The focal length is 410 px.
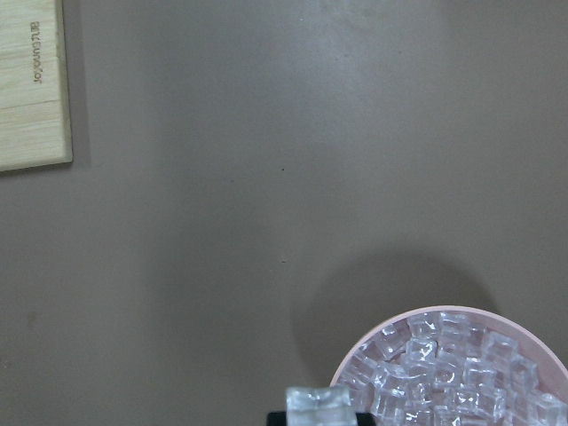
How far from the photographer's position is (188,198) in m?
0.436

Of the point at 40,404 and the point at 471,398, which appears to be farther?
the point at 40,404

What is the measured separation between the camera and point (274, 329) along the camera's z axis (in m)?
0.419

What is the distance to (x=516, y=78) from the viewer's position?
0.419m

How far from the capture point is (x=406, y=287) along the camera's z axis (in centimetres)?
41.2

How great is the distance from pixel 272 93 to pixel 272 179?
9.3 centimetres

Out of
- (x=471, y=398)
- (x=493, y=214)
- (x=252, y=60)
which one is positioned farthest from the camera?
(x=252, y=60)

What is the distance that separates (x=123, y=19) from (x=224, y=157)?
0.645 feet

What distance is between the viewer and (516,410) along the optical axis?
34.3 centimetres

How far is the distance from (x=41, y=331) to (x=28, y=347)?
0.022 m

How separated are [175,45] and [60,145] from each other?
0.163 metres

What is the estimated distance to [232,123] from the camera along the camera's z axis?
1.440 feet

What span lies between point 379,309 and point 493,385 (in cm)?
11.6

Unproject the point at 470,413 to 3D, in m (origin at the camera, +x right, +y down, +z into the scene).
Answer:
(0.163, 0.177, 0.359)

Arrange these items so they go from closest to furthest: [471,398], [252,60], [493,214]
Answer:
[471,398], [493,214], [252,60]

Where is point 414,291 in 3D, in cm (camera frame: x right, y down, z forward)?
(13.0, 8.0, 41.1)

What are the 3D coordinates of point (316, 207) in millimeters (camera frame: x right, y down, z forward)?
(32, -5, 425)

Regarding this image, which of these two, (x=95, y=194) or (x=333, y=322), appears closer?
(x=333, y=322)

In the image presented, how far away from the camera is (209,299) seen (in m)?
0.427

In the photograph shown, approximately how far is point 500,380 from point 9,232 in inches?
20.08

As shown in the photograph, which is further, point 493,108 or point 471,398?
point 493,108

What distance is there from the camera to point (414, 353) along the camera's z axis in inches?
13.72

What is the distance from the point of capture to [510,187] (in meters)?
0.411
